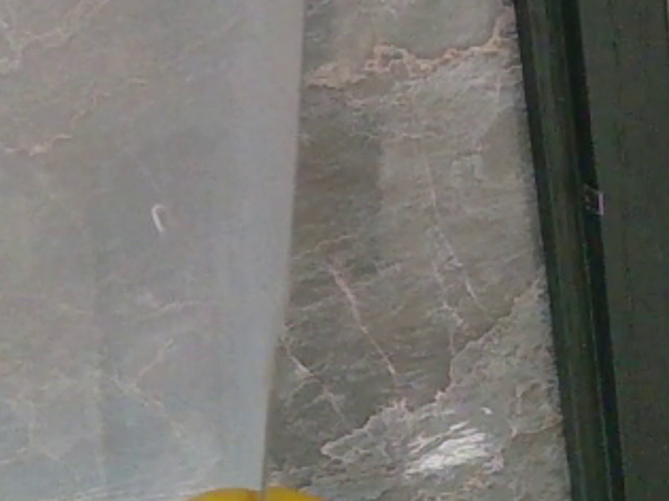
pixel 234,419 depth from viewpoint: 17.1 centimeters
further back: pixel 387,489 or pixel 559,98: pixel 387,489
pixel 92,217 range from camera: 15.6 centimeters
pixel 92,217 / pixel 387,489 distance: 8.4 centimeters
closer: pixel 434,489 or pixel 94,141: pixel 94,141
